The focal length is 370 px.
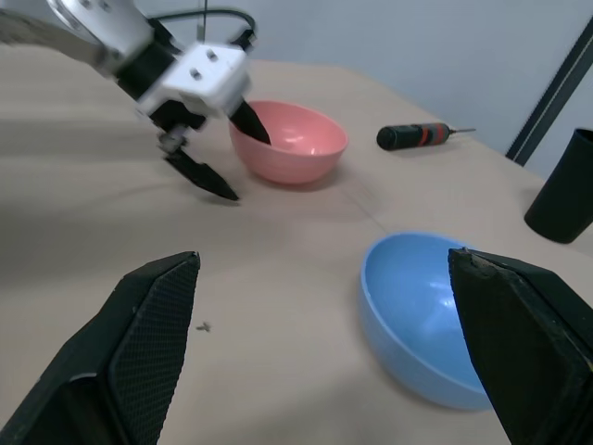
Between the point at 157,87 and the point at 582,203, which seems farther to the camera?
the point at 582,203

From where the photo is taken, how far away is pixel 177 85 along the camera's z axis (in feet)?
0.856

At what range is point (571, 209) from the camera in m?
0.406

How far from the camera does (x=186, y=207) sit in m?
0.332

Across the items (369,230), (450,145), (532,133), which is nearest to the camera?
(369,230)

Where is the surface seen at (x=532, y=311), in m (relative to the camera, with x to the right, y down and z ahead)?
(0.043, 0.016, 0.065)

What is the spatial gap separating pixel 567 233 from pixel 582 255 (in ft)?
0.119

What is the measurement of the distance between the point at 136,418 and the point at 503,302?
72 mm

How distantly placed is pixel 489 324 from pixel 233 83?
0.785 feet

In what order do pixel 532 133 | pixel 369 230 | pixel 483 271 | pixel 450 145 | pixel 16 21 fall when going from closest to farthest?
1. pixel 483 271
2. pixel 16 21
3. pixel 369 230
4. pixel 450 145
5. pixel 532 133

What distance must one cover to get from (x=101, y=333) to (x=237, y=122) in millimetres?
309

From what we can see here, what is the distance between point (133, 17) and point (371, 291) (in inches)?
10.41

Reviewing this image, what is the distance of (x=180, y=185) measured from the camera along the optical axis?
355mm

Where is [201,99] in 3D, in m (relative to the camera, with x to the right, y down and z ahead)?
(-0.064, -0.087, 0.258)

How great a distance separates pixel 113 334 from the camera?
61 mm

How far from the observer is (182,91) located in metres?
0.260

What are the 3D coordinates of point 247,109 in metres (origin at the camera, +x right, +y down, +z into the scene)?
(-0.041, -0.105, 0.341)

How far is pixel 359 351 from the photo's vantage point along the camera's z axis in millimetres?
254

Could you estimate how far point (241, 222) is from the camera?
334 mm

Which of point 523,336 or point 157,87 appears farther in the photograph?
point 157,87

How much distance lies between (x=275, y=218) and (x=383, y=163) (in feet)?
0.724

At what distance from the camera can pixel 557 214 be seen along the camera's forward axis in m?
0.418
